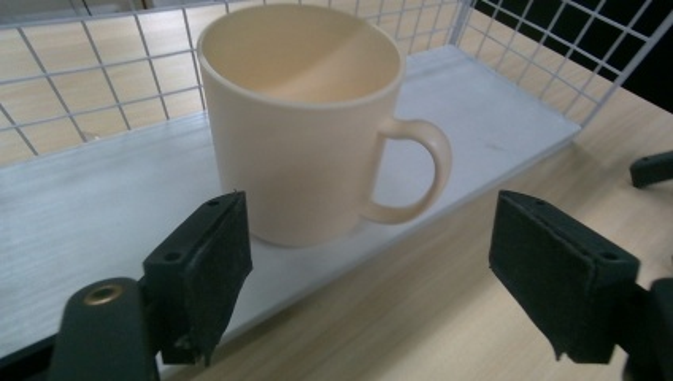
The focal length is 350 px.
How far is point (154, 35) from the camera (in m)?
0.333
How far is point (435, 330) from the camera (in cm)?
17.8
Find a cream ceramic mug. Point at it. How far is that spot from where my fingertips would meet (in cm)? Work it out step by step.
Where the fingertips would meet: at (366, 213), depth ≈ 11.4 cm
Cream ceramic mug: at (302, 65), depth ≈ 17.4 cm
Forward = object depth − fingertip depth = 17.4 − 11.4 = 6.0 cm
Right of the fingertips ≈ -2.7 cm
Down from the fingertips ≈ -7.1 cm
Distance = √(forward² + right² + down²) = √(6.0² + (-2.7)² + (-7.1)²) = 9.7 cm
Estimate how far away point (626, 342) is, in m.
0.064
